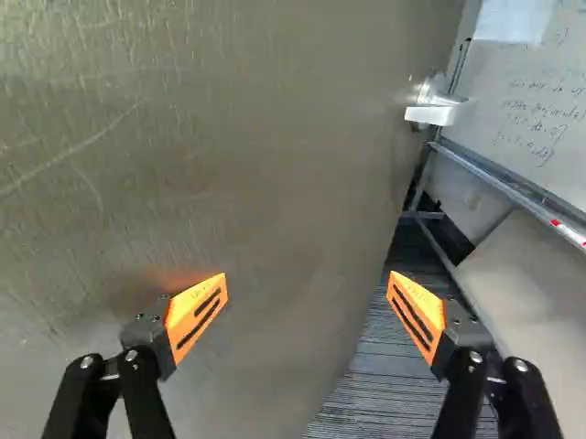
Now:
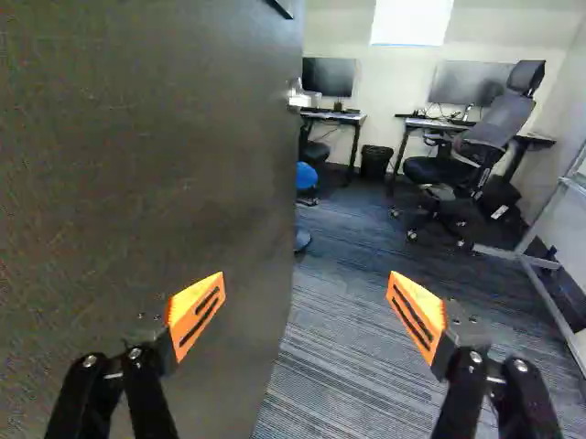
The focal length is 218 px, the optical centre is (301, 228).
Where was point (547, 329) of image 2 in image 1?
[436, 267]
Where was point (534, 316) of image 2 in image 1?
[426, 259]
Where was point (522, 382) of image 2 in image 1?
on the gripper
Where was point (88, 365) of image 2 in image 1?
on the gripper
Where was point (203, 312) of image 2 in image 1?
on the gripper
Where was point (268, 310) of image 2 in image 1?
hidden
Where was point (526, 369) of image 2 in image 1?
on the gripper
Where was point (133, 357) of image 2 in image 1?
on the gripper
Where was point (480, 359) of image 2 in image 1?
on the gripper
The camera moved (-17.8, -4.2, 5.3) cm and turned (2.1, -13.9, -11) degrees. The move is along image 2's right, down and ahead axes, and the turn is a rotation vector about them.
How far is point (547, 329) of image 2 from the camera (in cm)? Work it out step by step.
Same point in image 1: (436, 267)
Lens distortion: too large to triangulate
Depth: about 111.9 cm
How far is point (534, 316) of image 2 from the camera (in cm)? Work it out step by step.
Same point in image 1: (426, 259)
Lens distortion: too large to triangulate
Depth: about 118.3 cm
